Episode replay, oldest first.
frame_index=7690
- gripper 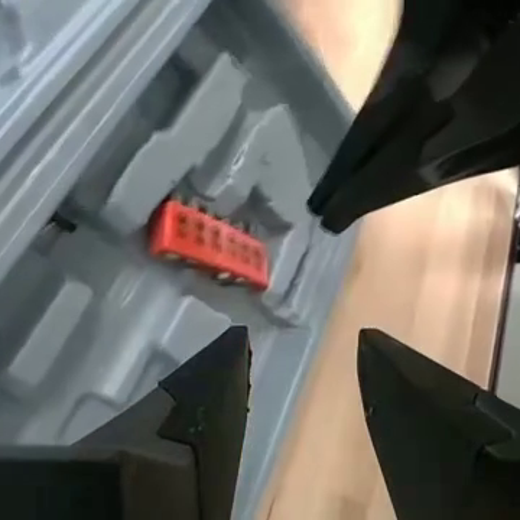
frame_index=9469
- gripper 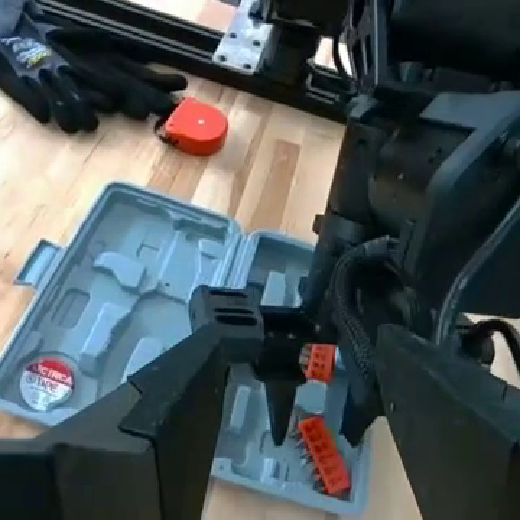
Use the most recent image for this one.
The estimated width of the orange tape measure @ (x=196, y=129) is six centimetres.
